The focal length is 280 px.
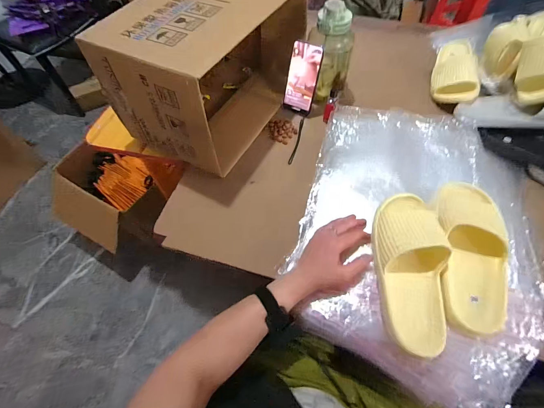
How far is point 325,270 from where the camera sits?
460 millimetres

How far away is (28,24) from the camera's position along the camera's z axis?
1.42m

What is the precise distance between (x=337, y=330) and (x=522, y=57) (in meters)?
0.69

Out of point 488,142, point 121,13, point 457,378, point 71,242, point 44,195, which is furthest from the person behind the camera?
point 44,195

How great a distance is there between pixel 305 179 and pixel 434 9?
2.42 metres

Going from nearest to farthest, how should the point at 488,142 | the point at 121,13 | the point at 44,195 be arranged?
the point at 121,13
the point at 488,142
the point at 44,195

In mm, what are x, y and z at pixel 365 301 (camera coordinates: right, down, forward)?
(148, 153, 459)

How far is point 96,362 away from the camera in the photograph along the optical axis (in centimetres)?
105.7

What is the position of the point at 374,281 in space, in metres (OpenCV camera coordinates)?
(0.164, 0.123, 0.465)

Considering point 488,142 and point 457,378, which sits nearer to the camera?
point 457,378

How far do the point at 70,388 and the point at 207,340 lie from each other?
98.8 centimetres

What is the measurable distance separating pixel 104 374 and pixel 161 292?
1.065ft

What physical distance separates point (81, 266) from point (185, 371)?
1175mm

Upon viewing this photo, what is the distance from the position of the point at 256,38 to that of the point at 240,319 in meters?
0.70

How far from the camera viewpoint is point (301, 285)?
456 millimetres

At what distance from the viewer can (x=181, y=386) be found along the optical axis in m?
0.35

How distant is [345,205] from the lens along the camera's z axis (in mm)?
548

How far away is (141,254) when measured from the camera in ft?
4.05

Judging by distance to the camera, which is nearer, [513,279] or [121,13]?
[513,279]

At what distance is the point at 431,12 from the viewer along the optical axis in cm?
216.0

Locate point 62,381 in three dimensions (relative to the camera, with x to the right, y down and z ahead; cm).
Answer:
(-74.4, 62.7, 101.4)

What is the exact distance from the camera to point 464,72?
2.261 ft
